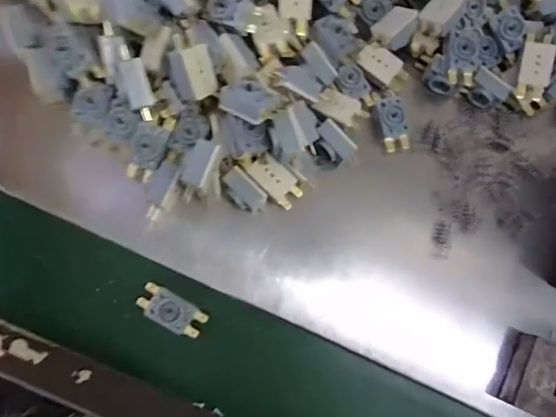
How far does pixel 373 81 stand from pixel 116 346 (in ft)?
1.11

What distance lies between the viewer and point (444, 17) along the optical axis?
0.40 m

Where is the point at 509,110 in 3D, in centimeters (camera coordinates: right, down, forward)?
(23.3, -9.8, 43.7)

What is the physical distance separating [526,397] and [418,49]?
0.33 meters

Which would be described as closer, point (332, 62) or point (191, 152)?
point (191, 152)

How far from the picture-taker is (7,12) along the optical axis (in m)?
0.39

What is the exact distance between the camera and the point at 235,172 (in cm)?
38.3

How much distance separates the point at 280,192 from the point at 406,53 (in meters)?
0.18

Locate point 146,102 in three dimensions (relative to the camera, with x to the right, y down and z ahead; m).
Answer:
(-0.103, -0.084, 0.371)

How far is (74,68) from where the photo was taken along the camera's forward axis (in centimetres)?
39.0

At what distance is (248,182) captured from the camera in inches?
15.12

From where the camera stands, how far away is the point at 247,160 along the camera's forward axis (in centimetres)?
38.0

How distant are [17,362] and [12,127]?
0.672ft

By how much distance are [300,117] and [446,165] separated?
5.93 inches

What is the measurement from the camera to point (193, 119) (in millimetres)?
398

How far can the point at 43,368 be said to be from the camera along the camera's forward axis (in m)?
0.40

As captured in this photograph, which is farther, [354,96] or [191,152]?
[354,96]

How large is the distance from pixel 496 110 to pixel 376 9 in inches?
6.09

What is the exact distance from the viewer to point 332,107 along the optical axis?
405 mm

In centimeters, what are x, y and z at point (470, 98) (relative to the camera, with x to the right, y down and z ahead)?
(19.2, -10.9, 43.8)

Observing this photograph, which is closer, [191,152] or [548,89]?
[191,152]
